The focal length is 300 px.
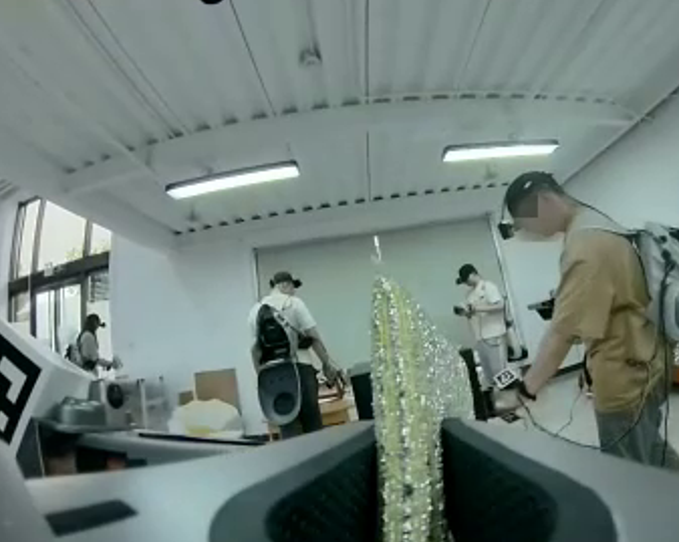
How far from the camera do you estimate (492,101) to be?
2.26m

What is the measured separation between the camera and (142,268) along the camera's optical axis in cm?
440.5

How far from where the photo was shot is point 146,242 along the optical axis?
3879mm

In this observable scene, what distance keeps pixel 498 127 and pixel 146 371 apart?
5.44m

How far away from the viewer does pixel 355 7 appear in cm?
148.7

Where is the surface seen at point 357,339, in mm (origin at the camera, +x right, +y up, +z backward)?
(232, -948, -4159)

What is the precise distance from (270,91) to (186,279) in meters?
3.14

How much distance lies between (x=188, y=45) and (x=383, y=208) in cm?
317.7

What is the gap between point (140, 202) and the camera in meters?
3.39

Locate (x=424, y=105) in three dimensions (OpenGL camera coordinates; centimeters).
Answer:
(66.1, 141.5, -231.0)

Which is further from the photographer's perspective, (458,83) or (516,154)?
(516,154)

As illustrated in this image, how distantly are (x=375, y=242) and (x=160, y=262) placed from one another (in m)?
3.21

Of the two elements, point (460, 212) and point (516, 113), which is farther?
point (460, 212)

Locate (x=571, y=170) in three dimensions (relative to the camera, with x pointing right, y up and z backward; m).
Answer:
(3.124, 1.449, -3.260)

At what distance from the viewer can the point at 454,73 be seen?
6.608ft

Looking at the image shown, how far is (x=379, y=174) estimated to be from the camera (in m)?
3.56

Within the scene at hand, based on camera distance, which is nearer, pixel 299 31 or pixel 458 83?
pixel 299 31

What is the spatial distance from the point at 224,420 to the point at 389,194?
11.935 feet

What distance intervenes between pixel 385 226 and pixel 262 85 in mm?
2635

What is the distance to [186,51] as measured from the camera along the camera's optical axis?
1696 mm

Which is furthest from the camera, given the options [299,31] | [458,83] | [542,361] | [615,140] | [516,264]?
[516,264]

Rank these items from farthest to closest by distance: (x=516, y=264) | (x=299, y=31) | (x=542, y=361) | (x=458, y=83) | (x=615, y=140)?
(x=516, y=264) > (x=615, y=140) > (x=458, y=83) > (x=299, y=31) > (x=542, y=361)

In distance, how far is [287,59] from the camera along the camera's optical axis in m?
1.88
